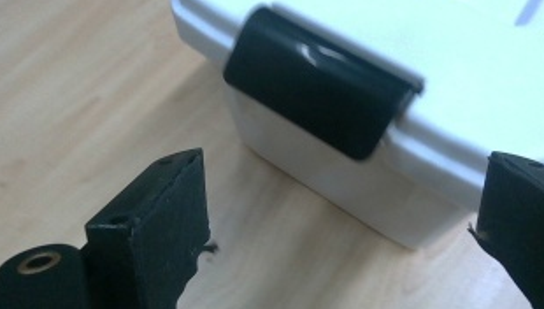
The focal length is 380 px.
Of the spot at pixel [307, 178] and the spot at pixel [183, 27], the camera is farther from the spot at pixel [307, 178].
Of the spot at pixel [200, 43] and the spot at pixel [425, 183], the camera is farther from the spot at pixel [200, 43].
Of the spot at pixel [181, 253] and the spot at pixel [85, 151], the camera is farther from the spot at pixel [85, 151].
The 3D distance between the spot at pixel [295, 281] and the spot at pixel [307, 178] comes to 6.7 cm.
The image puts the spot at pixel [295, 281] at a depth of 24.3 cm.
